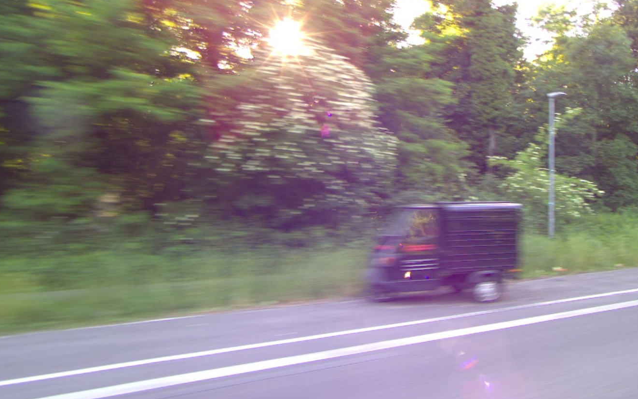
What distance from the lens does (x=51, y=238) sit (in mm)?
10825

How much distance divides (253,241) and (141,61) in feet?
16.1

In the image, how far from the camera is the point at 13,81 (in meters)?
11.0

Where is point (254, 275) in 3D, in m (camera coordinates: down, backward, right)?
(1.22, -8.13, -1.06)

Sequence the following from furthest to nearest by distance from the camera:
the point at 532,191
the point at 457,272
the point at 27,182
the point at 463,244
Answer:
1. the point at 532,191
2. the point at 27,182
3. the point at 457,272
4. the point at 463,244

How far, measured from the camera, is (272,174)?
11508mm

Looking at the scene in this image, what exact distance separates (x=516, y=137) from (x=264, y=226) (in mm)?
16476

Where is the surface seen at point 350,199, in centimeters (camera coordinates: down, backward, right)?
(0, -1336, 92)

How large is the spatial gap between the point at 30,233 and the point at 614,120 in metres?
26.8

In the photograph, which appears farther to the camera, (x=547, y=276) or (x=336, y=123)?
(x=336, y=123)

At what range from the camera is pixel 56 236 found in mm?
10981

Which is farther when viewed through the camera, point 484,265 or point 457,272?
point 457,272

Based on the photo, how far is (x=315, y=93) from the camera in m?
11.0

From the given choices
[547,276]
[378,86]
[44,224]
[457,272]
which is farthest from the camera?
[378,86]

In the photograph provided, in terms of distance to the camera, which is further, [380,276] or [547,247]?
[547,247]

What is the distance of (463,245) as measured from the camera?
7202mm

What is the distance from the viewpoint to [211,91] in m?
10.2

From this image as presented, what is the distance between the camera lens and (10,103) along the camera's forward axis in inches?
505

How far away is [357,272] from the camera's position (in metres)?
8.67

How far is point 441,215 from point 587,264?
19.8 ft

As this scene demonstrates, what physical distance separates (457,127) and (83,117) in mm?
21811

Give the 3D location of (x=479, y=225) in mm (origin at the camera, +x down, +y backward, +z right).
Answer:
(402, -7375, 2563)

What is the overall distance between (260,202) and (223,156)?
2.54m
